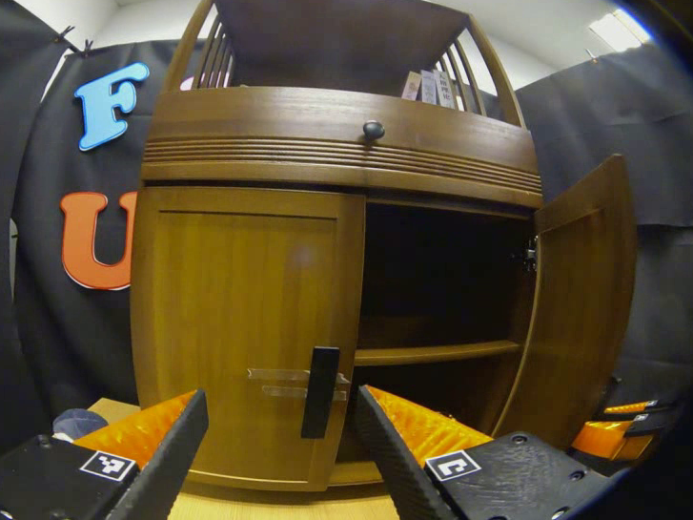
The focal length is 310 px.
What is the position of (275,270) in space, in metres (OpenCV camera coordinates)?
(-0.073, 0.012, 0.307)

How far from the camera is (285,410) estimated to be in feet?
1.029

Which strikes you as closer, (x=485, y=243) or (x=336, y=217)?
(x=336, y=217)

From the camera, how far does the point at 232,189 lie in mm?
287

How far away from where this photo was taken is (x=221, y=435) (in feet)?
0.983

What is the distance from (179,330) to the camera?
28.4 cm

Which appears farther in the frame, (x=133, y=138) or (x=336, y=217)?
(x=133, y=138)

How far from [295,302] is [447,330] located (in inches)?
11.28

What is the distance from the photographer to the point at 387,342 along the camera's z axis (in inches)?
16.48

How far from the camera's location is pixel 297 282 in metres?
0.313

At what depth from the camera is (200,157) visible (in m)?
0.280

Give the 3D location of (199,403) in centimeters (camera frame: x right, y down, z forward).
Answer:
(-6.7, 8.0, 12.0)

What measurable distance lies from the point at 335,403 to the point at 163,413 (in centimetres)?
25.7

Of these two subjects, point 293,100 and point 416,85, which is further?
point 416,85

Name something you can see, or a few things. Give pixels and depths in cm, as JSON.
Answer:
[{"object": "shoe cabinet", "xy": [341, 140], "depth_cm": 31.7}, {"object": "shelf", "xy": [437, 352], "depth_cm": 35.5}]

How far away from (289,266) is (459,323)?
1.136ft

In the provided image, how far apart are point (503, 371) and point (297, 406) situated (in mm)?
304

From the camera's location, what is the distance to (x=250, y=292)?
30.2 cm
